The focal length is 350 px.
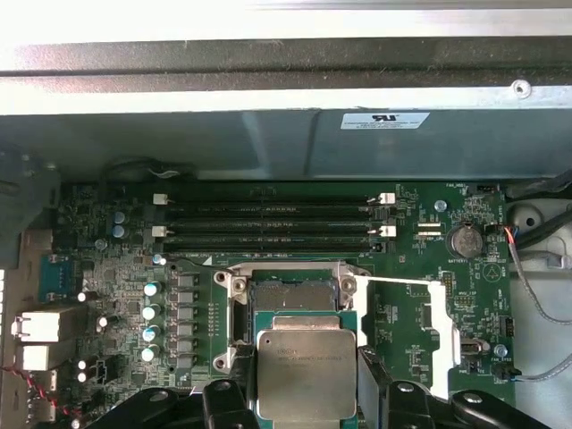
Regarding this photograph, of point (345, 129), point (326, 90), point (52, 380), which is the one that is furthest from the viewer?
point (52, 380)

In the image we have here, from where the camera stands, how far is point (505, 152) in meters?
0.17

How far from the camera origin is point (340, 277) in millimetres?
227

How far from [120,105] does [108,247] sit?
17.3 cm

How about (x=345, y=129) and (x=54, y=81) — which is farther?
(x=345, y=129)

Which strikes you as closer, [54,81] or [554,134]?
[54,81]

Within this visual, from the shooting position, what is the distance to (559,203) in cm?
25.1

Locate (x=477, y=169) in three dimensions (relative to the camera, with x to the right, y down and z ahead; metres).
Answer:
(0.115, -0.030, 0.211)

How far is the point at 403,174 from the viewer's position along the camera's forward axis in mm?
227

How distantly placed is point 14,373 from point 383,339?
223 mm

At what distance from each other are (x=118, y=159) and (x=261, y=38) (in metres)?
0.13

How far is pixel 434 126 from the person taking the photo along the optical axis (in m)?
0.14

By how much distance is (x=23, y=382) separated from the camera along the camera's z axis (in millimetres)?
208

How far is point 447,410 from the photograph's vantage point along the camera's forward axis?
0.333 ft

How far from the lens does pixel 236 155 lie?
0.19 m

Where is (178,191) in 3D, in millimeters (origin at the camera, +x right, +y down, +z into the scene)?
(-73, -18, 239)

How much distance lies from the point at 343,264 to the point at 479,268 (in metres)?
0.09

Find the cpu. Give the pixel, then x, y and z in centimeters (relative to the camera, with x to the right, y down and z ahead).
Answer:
[306, 357], at (0.8, 5.7, 14.4)
